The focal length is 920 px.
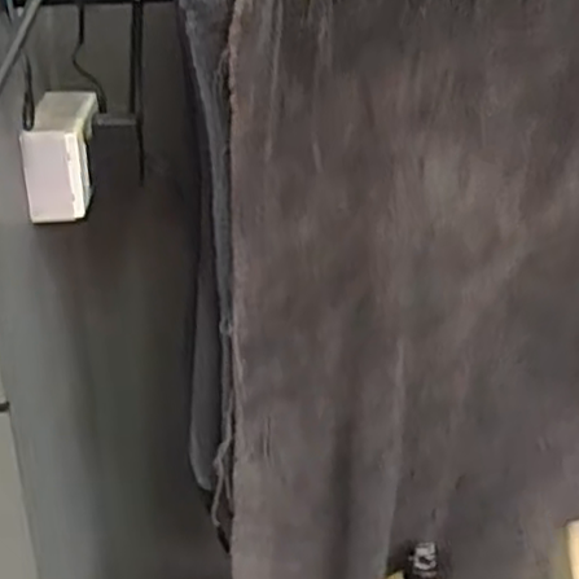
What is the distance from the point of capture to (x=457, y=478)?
2.621ft

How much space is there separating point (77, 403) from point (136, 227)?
0.807 feet

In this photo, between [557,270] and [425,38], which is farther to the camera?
[557,270]

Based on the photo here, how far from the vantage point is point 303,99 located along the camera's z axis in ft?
2.19

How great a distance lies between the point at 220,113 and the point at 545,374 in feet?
1.00

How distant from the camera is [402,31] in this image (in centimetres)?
64.6

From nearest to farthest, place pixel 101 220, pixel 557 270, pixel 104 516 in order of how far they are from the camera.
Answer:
pixel 557 270 < pixel 101 220 < pixel 104 516

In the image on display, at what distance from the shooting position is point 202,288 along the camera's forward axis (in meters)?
0.75

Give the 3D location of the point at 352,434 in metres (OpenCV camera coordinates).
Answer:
(0.051, 0.120, 0.760)

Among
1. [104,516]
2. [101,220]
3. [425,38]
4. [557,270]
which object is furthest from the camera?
[104,516]

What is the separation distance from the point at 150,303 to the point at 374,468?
1.015ft

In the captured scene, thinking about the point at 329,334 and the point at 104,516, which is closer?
the point at 329,334

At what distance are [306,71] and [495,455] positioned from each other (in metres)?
0.34

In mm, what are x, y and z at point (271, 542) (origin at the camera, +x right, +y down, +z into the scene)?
(-16, 226, 809)

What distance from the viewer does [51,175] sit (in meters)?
0.71

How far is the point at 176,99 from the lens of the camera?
715 mm

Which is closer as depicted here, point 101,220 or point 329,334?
point 329,334

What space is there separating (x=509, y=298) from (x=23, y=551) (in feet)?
1.43

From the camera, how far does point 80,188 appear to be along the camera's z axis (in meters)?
0.73

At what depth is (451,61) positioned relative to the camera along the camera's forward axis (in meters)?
0.65

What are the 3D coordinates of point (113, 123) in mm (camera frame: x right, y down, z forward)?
(-143, -132, 746)

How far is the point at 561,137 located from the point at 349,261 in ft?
0.53

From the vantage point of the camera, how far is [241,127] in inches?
26.49
